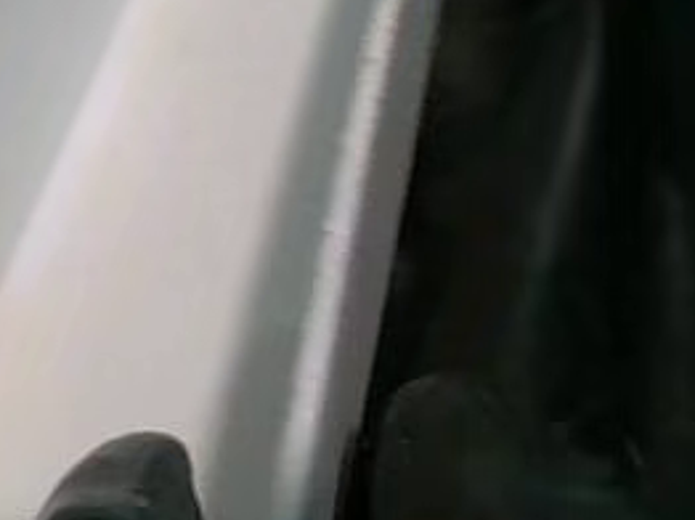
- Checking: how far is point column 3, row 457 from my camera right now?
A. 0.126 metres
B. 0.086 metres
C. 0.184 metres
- A
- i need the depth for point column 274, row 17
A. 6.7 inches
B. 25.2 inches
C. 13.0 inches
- A
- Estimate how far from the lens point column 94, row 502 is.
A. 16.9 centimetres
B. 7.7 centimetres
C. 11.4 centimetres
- B
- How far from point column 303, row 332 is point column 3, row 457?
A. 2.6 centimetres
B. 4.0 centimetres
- B
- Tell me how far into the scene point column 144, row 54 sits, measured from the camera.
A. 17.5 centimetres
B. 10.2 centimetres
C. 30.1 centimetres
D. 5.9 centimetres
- A
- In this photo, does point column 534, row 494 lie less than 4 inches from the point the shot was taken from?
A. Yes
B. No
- A
